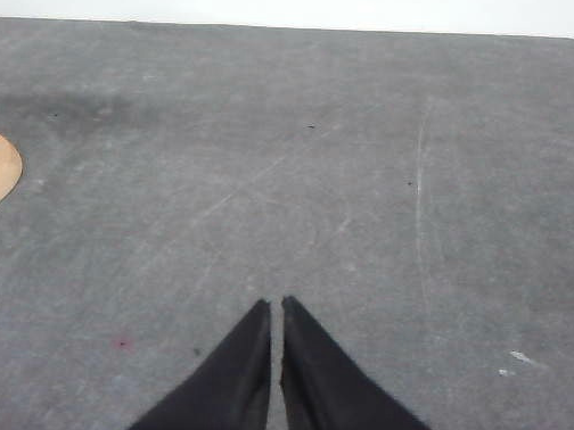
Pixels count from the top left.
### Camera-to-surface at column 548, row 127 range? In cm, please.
46.3 cm

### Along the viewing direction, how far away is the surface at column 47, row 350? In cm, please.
24.8 cm

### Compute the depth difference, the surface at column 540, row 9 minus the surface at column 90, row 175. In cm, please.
27.8 cm

